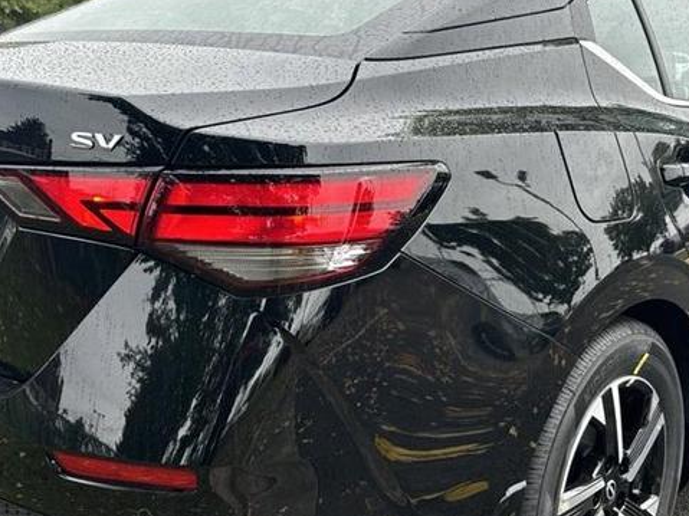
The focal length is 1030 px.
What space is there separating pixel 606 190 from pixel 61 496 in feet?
3.92

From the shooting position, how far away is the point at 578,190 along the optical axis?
201 centimetres

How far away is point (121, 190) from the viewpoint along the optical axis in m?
1.58

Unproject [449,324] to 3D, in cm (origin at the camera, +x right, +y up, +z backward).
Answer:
(18, -11, -175)

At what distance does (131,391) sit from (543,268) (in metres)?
0.79

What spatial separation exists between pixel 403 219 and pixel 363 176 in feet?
0.34

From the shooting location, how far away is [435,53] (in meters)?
1.95

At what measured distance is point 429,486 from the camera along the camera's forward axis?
179 centimetres

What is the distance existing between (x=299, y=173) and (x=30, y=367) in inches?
22.1

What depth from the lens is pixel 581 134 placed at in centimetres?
207

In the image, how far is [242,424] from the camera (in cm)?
157

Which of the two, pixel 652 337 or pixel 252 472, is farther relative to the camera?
pixel 652 337

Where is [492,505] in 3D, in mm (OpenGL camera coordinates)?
(274, -458, -1899)

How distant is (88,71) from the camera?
181cm

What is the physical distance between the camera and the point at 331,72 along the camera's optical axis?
182cm

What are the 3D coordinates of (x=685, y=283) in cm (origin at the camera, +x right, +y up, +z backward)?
(77, -6, -232)

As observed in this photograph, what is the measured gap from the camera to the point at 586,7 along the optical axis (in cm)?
229

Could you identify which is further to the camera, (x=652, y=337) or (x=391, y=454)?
(x=652, y=337)

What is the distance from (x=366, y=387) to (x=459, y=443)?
25 cm

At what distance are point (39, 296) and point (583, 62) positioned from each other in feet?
4.04
